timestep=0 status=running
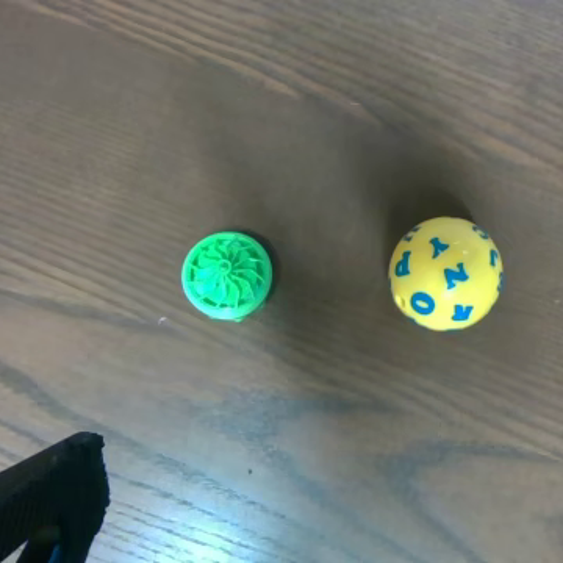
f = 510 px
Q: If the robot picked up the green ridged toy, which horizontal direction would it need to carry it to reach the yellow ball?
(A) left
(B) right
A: B
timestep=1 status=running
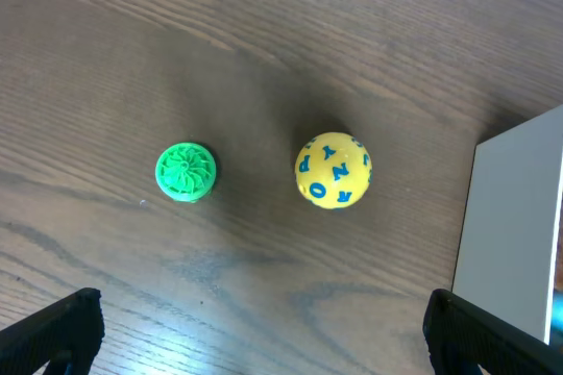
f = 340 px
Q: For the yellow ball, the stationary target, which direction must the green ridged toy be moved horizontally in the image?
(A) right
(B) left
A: A
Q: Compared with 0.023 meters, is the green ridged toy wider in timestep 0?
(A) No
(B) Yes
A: B
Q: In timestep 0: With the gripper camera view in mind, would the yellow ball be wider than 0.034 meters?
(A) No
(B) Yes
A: B
